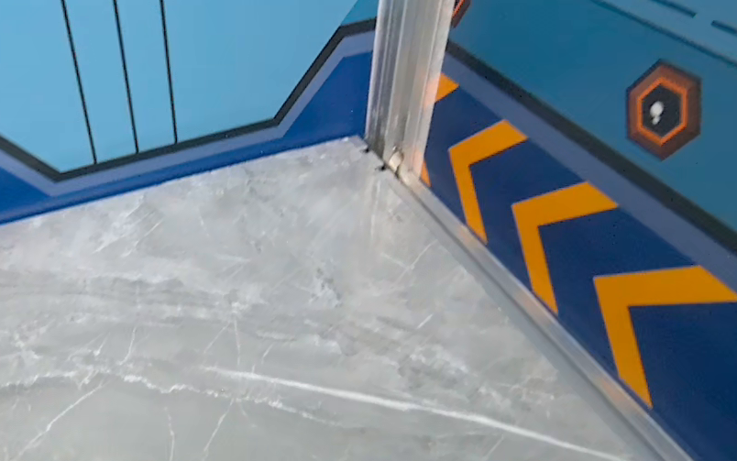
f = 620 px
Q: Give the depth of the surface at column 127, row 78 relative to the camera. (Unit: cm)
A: 48 cm.
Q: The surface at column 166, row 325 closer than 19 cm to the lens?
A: nope
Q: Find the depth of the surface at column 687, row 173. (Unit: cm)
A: It's roughly 41 cm from the lens.
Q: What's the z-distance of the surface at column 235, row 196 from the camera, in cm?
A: It's roughly 51 cm from the lens.
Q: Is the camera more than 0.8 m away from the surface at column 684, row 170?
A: nope
